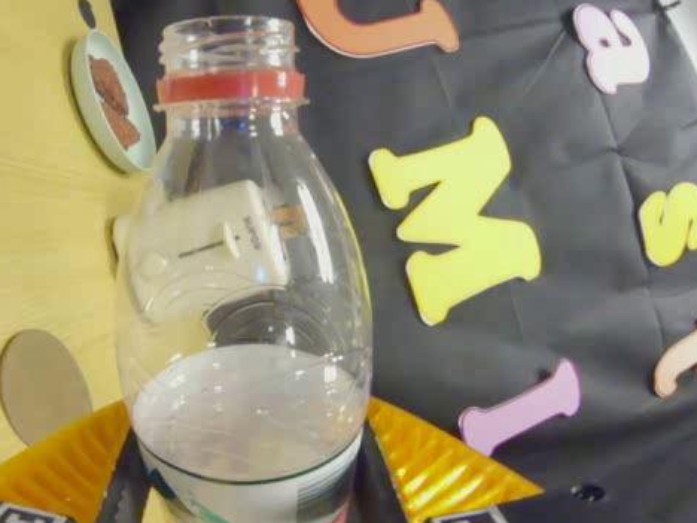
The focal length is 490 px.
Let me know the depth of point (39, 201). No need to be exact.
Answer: Maybe 373 millimetres.
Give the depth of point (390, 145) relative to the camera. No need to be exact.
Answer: I'd say 851 millimetres.
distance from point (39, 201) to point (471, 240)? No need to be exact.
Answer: They're about 733 millimetres apart.
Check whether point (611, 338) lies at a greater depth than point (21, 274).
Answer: Yes.
